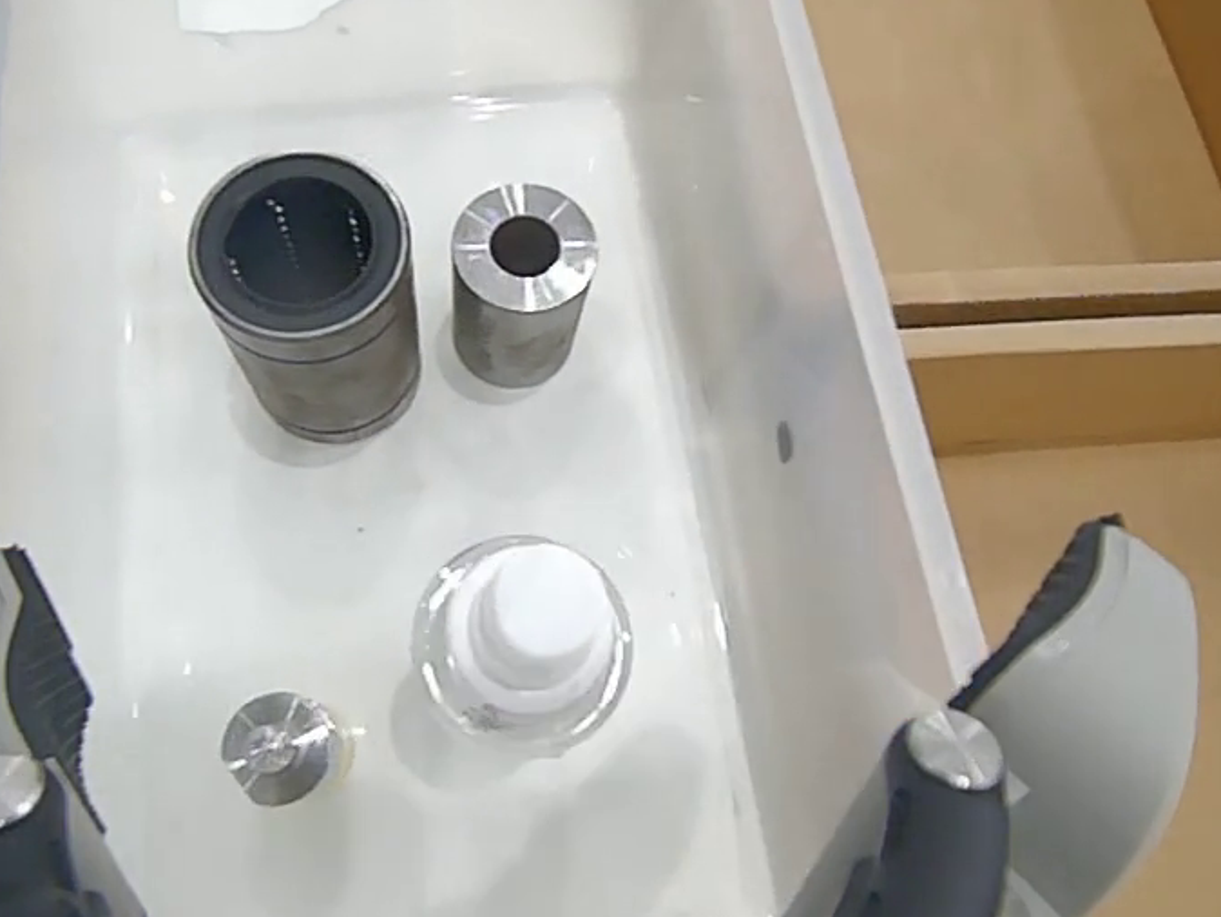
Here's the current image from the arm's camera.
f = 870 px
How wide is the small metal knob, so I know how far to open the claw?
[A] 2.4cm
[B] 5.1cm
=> A
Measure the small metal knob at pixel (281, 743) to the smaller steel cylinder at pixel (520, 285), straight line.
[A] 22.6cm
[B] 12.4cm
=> B
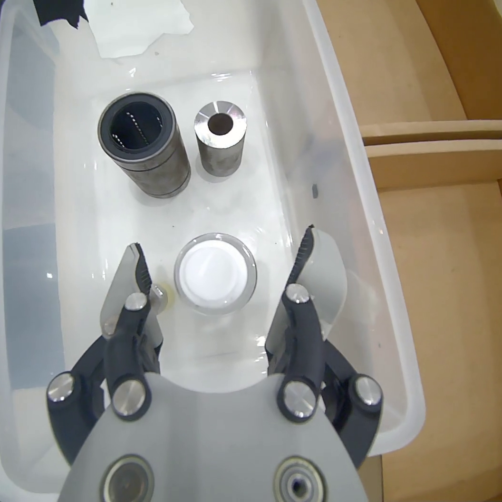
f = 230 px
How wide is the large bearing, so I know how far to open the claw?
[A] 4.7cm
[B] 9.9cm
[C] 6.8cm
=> A
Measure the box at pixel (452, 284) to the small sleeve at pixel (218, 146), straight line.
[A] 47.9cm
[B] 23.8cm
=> B
